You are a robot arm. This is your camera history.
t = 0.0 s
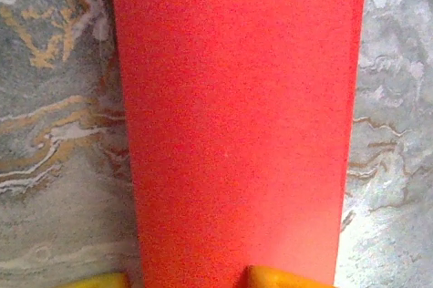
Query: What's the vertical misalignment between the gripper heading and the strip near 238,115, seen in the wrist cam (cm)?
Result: up by 4.5
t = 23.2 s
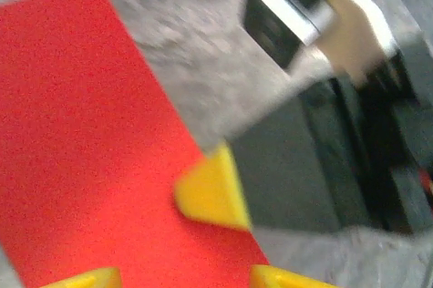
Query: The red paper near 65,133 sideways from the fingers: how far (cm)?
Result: left by 5.9
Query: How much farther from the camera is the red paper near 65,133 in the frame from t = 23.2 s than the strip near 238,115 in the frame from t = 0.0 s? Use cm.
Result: 9.9
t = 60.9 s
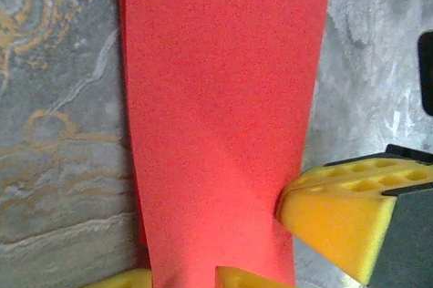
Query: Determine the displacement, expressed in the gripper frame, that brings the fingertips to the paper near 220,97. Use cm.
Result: right by 1.0, up by 4.2, forward by 2.9
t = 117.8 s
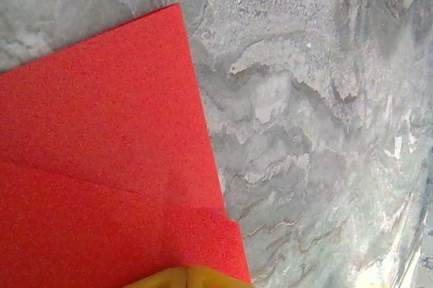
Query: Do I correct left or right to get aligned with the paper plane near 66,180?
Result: left
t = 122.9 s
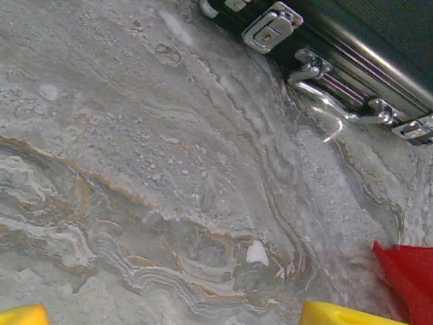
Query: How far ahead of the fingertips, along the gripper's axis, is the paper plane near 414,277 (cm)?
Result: 17.0
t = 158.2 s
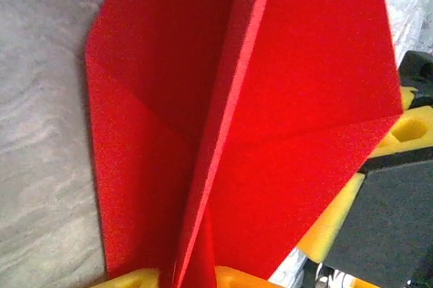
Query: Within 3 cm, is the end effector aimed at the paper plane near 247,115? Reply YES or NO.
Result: NO.
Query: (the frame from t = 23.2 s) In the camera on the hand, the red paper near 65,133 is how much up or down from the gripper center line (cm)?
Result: up by 0.3
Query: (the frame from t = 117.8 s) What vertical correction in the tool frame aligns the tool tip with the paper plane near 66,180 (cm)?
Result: up by 3.9
